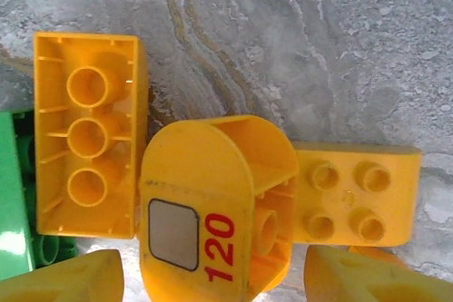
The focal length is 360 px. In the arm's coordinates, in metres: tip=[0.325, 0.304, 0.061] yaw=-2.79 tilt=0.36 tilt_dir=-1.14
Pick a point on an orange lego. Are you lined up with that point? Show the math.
Orange lego: pixel (92, 89)
Where the gripper would land: (214, 265)
Gap right in the picture ≈ -0.039 m
Gap up in the picture ≈ 0.047 m
Picture right, in the arm's axes = (cos(yaw), sin(yaw)) = (cos(-2.79), sin(-2.79)) = (-0.939, -0.344)
Picture up, in the arm's axes = (-sin(yaw), cos(yaw)) = (0.344, -0.939)
Move = gap right · picture right + gap up · picture up = -0.039 · (-0.939, -0.344) + 0.047 · (0.344, -0.939) = (0.053, -0.031) m
Goal = tip + move = (0.325, 0.304) + (0.053, -0.031) = (0.378, 0.273) m
Length of the move = √(0.053² + (-0.031)²) = 0.061 m
Lined up (within 0.02 m)? 0.061 ≥ 0.02, so no
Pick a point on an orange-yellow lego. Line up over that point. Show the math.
Orange-yellow lego: pixel (219, 176)
Where the gripper would land: (214, 265)
Gap right in the picture ≈ 0.002 m
Gap up in the picture ≈ 0.025 m
Picture right, in the arm's axes = (cos(yaw), sin(yaw)) = (cos(-2.79), sin(-2.79)) = (-0.939, -0.344)
Picture up, in the arm's axes = (-sin(yaw), cos(yaw)) = (0.344, -0.939)
Move = gap right · picture right + gap up · picture up = 0.002 · (-0.939, -0.344) + 0.025 · (0.344, -0.939) = (0.007, -0.024) m
Goal = tip + move = (0.325, 0.304) + (0.007, -0.024) = (0.332, 0.280) m
Length of the move = √(0.007² + (-0.024)²) = 0.025 m
Already lined up (within 0.02 m)? 0.025 ≥ 0.02, so no
